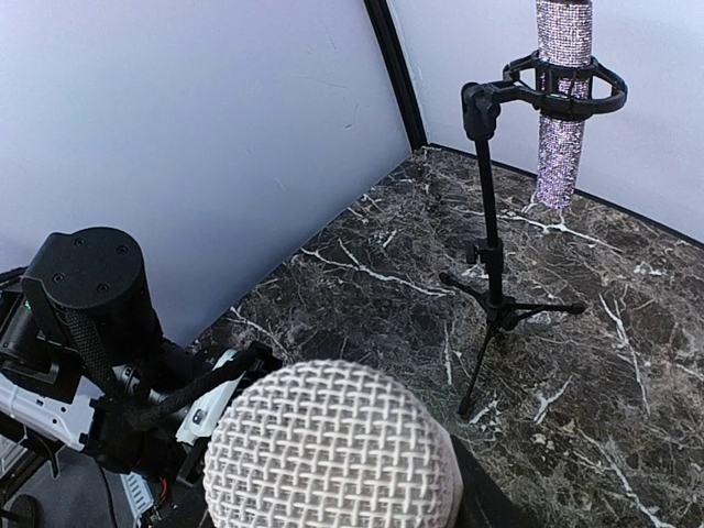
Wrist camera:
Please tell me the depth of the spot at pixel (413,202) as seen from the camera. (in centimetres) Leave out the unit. 65.0
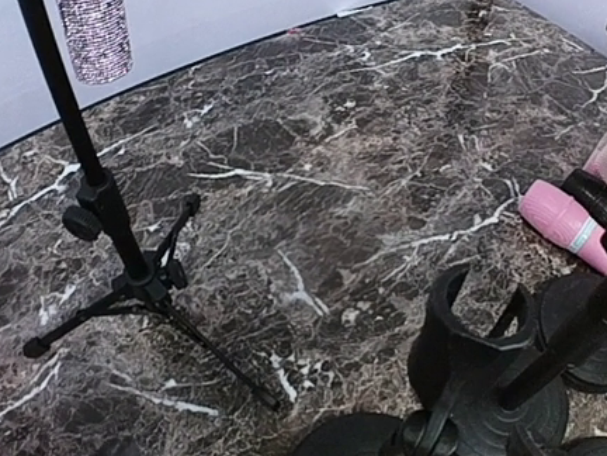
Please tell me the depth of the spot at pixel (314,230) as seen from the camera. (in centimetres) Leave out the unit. 41.6
